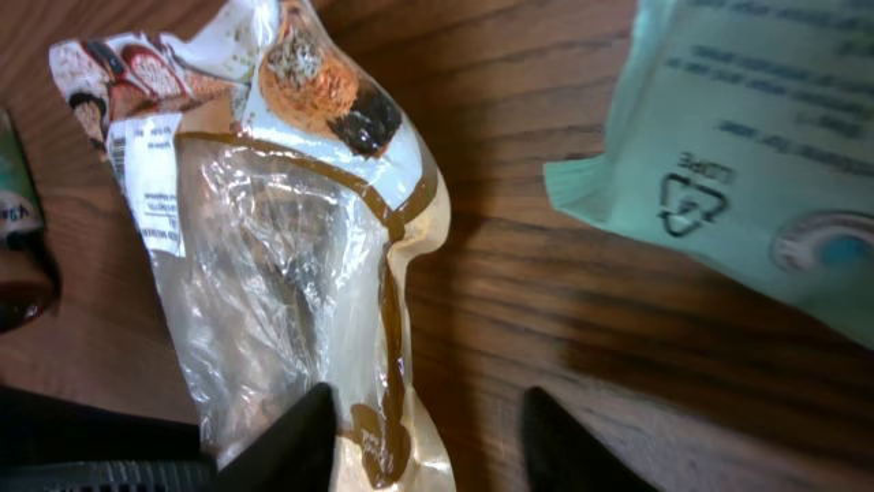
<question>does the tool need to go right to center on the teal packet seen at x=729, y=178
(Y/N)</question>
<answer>Y.</answer>
